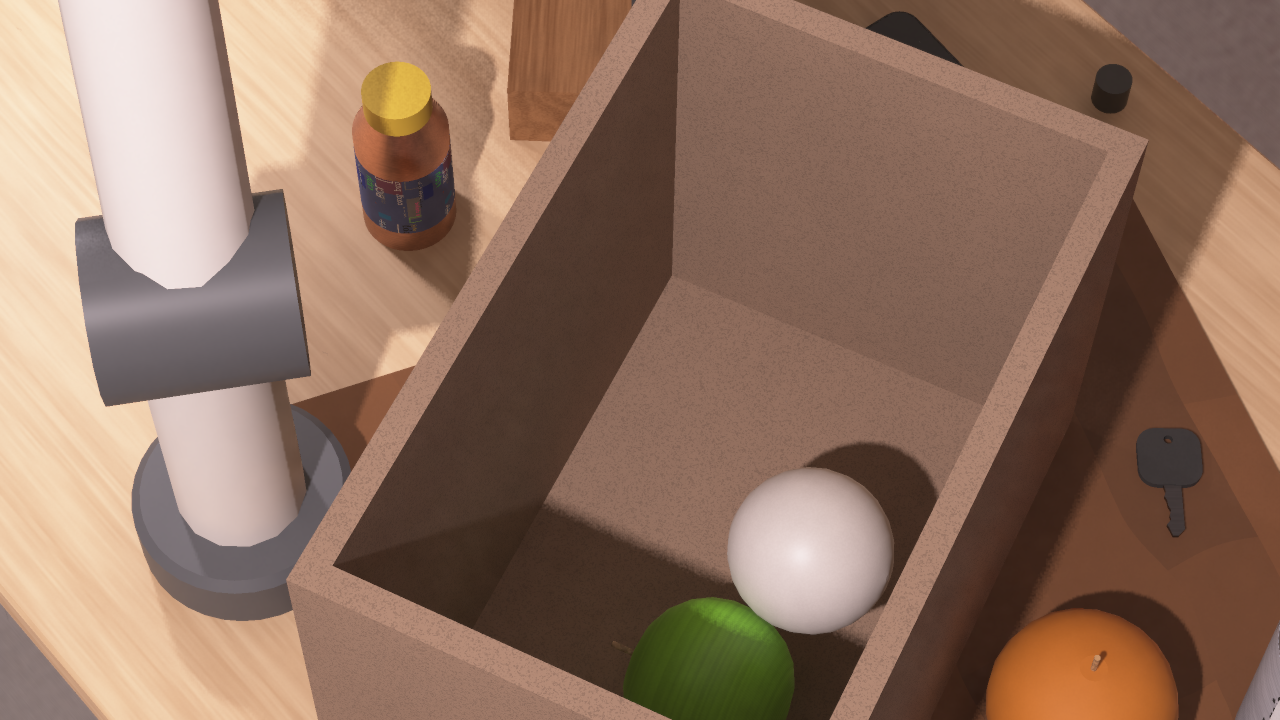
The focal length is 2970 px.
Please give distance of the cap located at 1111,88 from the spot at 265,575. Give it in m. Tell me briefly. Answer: Estimated: 0.45 m.
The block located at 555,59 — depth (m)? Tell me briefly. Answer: Maybe 1.35 m.
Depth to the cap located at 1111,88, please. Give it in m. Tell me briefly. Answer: It's 1.37 m away.
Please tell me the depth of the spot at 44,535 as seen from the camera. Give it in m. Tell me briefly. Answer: It's about 1.27 m away.
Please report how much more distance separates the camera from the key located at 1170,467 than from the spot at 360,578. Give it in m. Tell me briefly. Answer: Around 0.23 m, I think.
